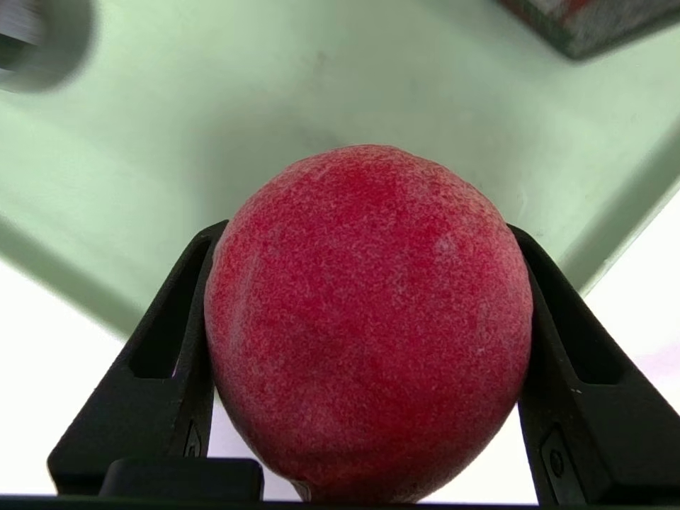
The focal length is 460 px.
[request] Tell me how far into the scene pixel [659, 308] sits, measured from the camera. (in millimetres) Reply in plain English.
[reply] Seen from the camera, pixel [659, 308] lies at a depth of 163 mm.
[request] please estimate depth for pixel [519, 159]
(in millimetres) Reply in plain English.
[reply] In this image, the depth of pixel [519, 159] is roughly 154 mm.
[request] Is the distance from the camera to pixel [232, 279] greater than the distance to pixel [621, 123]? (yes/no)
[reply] No
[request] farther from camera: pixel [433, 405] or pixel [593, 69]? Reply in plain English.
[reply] For pixel [433, 405] versus pixel [593, 69], the deeper object is pixel [593, 69].
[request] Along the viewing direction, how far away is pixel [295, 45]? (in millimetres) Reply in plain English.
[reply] From where the picture was taken, pixel [295, 45] is about 149 mm away.
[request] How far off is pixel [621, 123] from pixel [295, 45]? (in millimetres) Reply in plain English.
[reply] The distance of pixel [295, 45] from pixel [621, 123] is about 107 mm.
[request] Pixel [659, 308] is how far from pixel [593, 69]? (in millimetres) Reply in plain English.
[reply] Pixel [659, 308] lies at a distance from pixel [593, 69] of about 84 mm.
